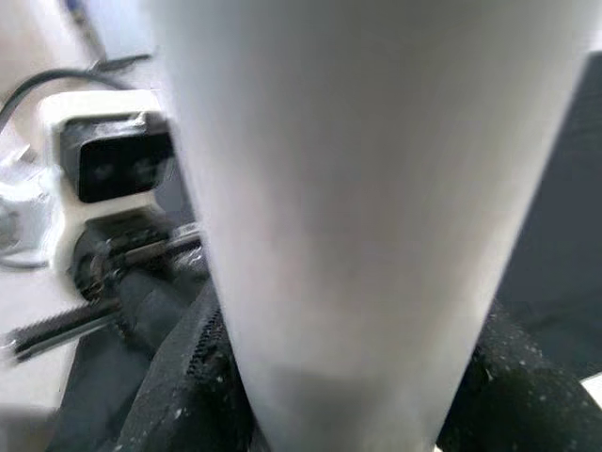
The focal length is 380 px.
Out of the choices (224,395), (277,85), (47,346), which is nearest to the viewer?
(277,85)

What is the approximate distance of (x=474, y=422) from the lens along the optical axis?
62mm

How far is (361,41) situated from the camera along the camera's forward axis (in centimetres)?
3.6

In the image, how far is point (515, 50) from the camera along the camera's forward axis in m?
0.038

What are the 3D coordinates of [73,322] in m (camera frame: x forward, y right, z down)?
(0.169, -0.102, 0.045)

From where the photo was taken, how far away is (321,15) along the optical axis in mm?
35

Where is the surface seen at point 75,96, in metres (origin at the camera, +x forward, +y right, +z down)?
(0.156, -0.093, -0.052)

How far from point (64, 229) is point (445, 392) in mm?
178

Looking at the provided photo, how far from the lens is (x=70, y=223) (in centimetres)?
17.7

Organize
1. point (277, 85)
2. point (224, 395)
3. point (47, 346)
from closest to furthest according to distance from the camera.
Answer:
point (277, 85) → point (224, 395) → point (47, 346)

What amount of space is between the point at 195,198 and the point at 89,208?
14.9cm

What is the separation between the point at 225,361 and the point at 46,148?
14.0 cm

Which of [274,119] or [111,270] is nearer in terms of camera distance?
[274,119]

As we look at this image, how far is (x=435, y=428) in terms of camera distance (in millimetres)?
65

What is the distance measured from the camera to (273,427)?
63 mm

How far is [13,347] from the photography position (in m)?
0.159

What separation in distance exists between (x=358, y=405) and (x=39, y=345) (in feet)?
0.538

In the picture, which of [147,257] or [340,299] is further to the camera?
[147,257]

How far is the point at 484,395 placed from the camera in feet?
0.198

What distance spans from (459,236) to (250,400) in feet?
0.142

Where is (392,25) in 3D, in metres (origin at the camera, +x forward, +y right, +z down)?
(0.035, 0.009, -0.018)
